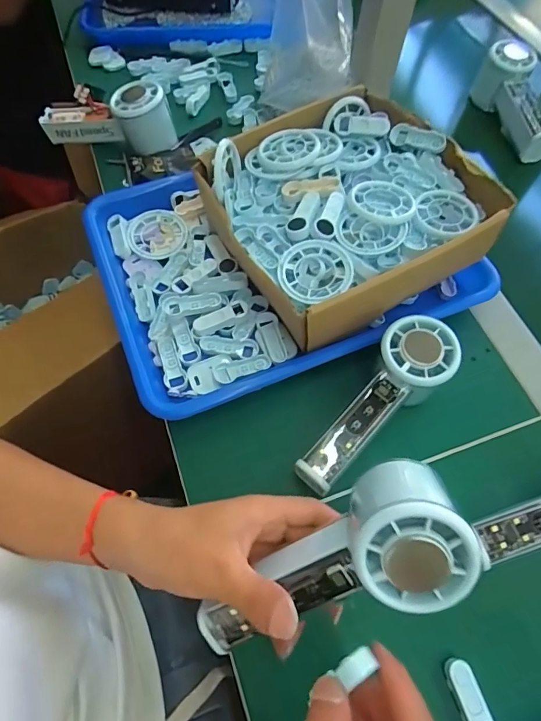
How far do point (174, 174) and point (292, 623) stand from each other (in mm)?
413

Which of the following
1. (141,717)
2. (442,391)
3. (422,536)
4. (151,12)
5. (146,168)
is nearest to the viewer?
(422,536)

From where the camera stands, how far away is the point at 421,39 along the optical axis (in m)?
0.668

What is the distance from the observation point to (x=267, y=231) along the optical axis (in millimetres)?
360

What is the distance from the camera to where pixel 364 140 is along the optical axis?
0.407m

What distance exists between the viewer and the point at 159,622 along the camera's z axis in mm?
357

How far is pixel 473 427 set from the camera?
0.387m

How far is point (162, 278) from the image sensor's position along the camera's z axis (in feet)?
1.356

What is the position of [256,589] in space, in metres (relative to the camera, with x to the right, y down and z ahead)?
(-0.007, 0.116, 0.220)

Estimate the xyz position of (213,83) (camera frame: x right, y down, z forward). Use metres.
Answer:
(-0.073, -0.355, 0.558)

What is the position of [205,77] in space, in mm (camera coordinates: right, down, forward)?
(-83, -359, 551)

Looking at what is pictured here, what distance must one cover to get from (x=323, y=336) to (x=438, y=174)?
7.21 inches

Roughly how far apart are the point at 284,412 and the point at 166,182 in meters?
0.264

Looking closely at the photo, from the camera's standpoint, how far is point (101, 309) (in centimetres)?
68.7

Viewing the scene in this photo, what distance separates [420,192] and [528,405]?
0.675 feet

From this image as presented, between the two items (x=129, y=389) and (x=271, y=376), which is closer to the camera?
(x=271, y=376)

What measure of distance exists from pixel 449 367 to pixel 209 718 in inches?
13.19

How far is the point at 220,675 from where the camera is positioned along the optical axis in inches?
13.90

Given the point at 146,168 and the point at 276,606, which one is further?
the point at 146,168

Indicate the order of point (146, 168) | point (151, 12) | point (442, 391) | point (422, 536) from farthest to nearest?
point (151, 12)
point (146, 168)
point (442, 391)
point (422, 536)

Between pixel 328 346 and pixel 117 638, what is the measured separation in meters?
0.279

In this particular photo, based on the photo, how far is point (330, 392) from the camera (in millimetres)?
387

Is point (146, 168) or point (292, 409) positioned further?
point (146, 168)
